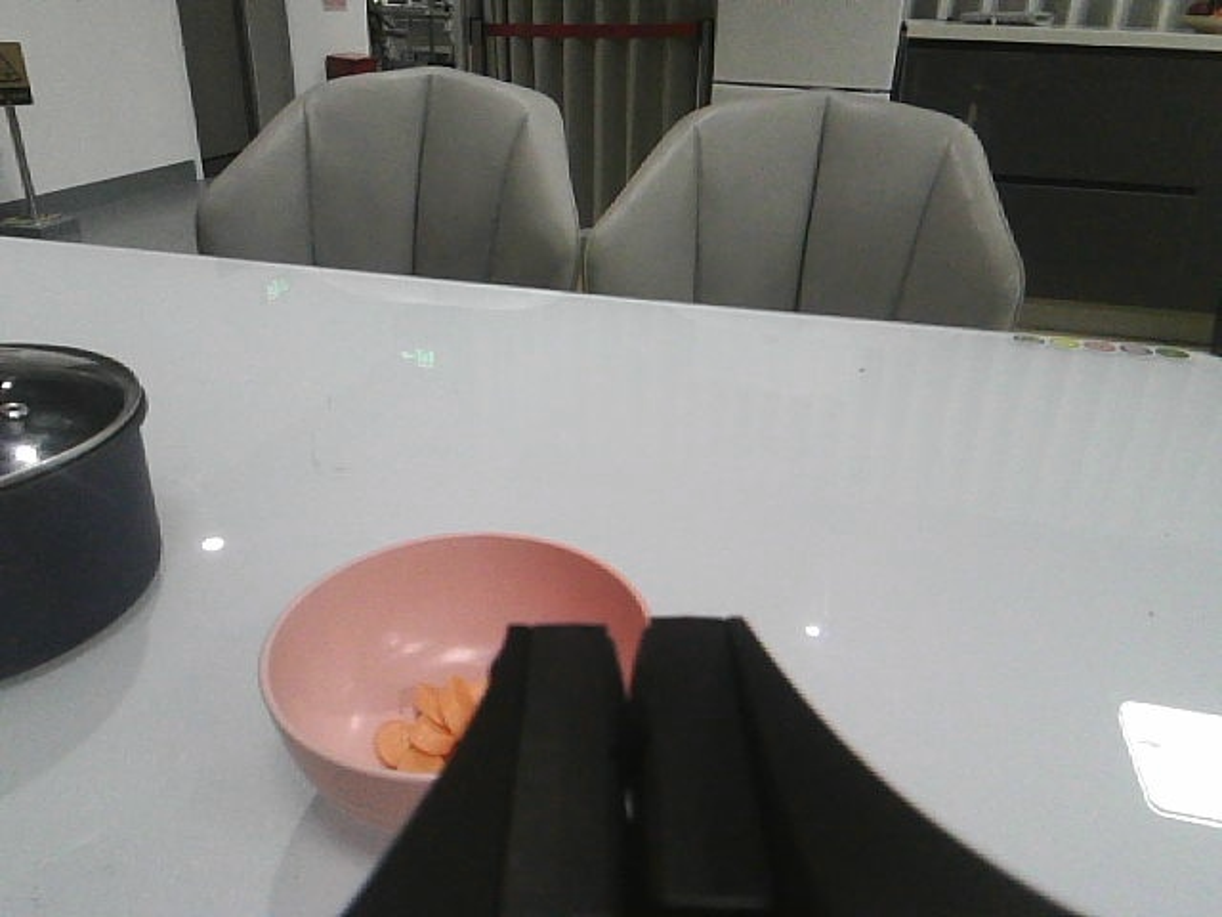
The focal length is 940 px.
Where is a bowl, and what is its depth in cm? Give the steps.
Location: (346, 652)
Opposite edges: (290, 749), (590, 556)
Size in the image = sqrt((590 - 290)^2 + (749 - 556)^2) = 357 px
Physical size: about 13.2 cm
Distance = focal length * physical size / size in the image = 940 * 13.2 / 357 = 34.8 cm
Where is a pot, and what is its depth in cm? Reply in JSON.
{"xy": [67, 505], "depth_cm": 37.9}
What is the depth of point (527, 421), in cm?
63.9
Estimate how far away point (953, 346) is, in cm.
79.0
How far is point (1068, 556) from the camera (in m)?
0.500
